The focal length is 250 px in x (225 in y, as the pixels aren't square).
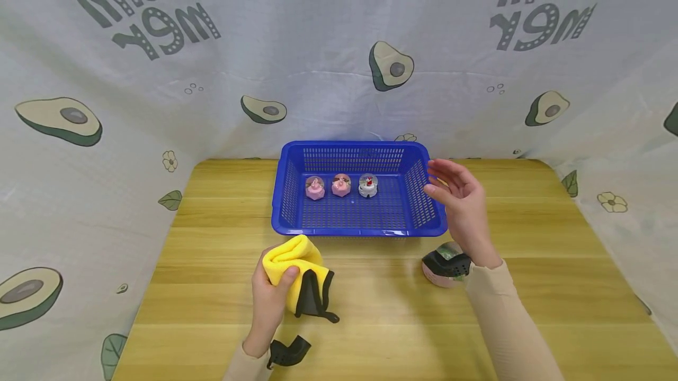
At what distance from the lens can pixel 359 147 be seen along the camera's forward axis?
614 millimetres

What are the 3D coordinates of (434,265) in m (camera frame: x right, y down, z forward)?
(0.151, 0.118, 0.351)

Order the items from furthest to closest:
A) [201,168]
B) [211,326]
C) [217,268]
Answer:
[201,168]
[217,268]
[211,326]

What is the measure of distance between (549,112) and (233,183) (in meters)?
0.765

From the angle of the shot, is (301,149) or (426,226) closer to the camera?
(426,226)

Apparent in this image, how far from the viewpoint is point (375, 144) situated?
0.593m

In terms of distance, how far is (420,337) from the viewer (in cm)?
46.3

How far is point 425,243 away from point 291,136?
428mm

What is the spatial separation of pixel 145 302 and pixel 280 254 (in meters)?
0.360

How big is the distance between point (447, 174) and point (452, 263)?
0.485 feet

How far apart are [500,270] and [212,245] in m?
0.544

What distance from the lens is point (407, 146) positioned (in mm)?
598

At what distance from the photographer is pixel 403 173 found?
0.643 meters

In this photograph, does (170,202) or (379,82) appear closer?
(379,82)

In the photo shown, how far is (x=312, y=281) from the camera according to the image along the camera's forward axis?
0.343 meters

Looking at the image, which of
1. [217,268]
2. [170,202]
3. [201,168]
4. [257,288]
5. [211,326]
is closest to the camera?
[257,288]

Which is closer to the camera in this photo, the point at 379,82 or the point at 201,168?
the point at 379,82

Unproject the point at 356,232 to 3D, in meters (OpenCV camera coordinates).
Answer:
(0.065, 0.111, 0.577)

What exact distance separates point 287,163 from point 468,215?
394 mm

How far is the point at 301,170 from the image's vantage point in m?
0.647

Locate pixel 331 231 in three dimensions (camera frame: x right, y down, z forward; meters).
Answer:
(0.005, 0.107, 0.580)

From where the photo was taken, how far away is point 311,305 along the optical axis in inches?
14.73

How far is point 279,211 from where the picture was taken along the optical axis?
19.64 inches
